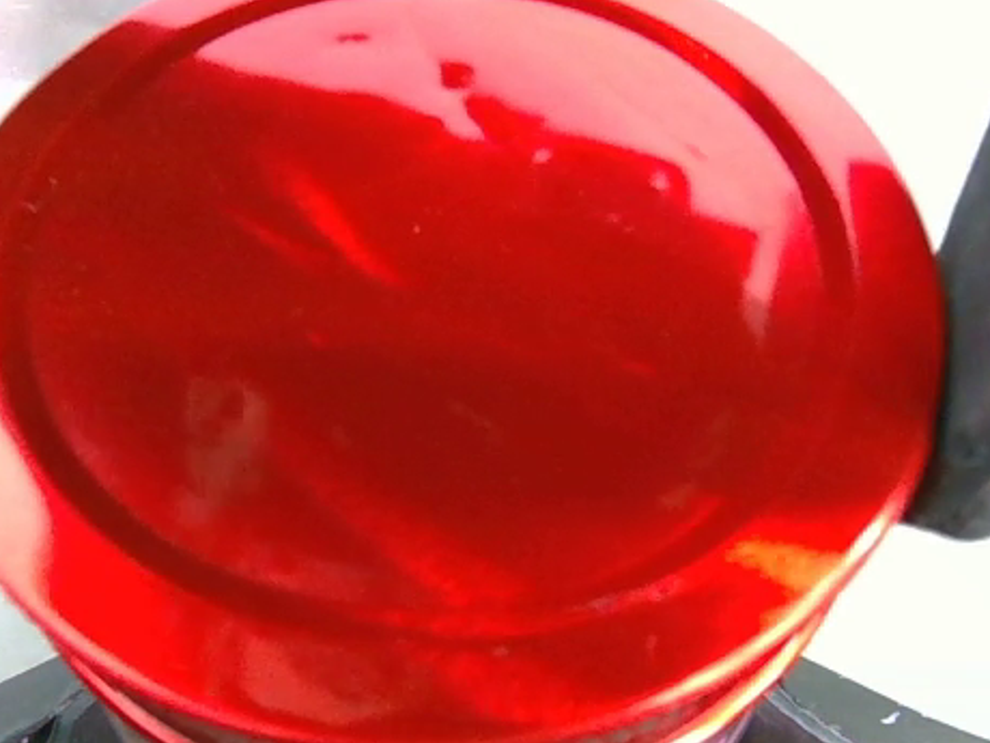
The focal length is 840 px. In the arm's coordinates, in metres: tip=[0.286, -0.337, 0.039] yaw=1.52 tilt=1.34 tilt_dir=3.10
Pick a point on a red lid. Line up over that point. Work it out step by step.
Red lid: pixel (437, 360)
Where the gripper would land: (431, 598)
Offset right in the picture: about 0.007 m
Offset up in the picture: about -0.019 m (measured parallel to the ground, though from here the point appears above the landing spot)
Picture right, in the arm's axes = (cos(yaw), sin(yaw)) = (cos(1.52), sin(1.52)) = (0.051, 0.999)
Picture up, in the arm's axes = (-sin(yaw), cos(yaw)) = (-0.999, 0.051)
Move = offset right * picture right + offset up * picture up = 0.007 * (0.051, 0.999) + (-0.019) * (-0.999, 0.051) = (0.019, 0.006) m
New position = tip + move = (0.286, -0.337) + (0.019, 0.006) = (0.305, -0.331) m
Length of the move = sqrt(0.019^2 + 0.006^2) = 0.01992 m
Lined up before the move (within 0.02 m)? 0.01992 < 0.02, so yes
